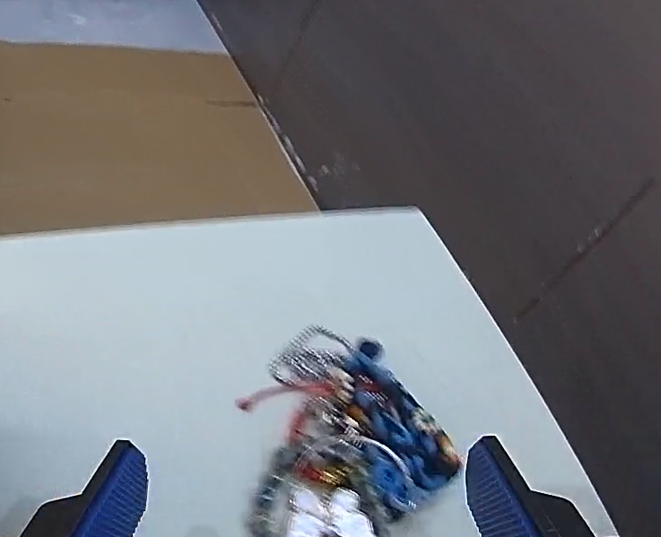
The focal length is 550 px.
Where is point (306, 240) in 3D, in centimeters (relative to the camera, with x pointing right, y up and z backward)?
(-1.4, 1.6, -31.9)

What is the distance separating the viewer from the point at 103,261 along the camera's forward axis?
0.25m

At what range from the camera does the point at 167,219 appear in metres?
0.91

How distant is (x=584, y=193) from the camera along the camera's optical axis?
2.115 ft

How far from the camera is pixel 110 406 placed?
0.20 metres

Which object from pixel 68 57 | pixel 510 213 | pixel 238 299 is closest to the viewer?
pixel 238 299

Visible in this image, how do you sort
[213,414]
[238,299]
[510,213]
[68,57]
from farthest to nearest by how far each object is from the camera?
[68,57] → [510,213] → [238,299] → [213,414]

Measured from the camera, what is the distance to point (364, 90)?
964mm

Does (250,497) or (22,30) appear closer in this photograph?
(250,497)

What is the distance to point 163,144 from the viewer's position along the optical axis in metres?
1.03

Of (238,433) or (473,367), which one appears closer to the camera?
(238,433)

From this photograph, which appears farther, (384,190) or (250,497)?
(384,190)

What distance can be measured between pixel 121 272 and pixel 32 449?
0.10m

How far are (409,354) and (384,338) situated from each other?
0.054 ft

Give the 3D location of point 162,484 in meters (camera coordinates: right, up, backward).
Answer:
(-0.065, -0.083, -0.194)

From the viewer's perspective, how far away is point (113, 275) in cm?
24.6

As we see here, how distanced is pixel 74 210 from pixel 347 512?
77.6 cm

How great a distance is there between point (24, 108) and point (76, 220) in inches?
12.94

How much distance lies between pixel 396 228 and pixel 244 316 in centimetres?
14.0

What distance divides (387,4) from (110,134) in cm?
57.0

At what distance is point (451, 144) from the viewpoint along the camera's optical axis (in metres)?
0.82

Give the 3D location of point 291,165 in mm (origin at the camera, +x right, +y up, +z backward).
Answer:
(-80, 219, -1153)

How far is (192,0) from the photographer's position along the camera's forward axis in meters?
1.53
